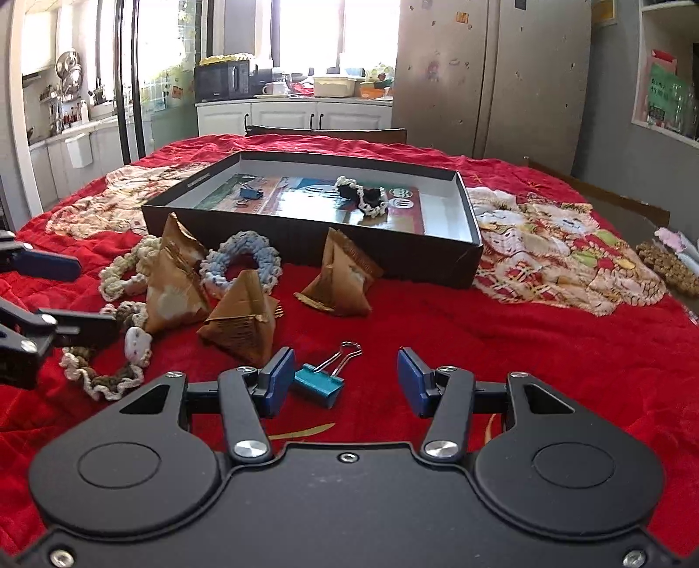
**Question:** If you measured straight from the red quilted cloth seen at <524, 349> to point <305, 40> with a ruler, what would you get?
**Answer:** about 2499 mm

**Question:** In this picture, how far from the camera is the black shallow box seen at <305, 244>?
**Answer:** about 259 mm

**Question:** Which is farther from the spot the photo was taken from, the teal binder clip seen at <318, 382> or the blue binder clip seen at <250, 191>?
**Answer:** the blue binder clip

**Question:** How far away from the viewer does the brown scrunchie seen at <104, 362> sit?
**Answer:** about 163 mm

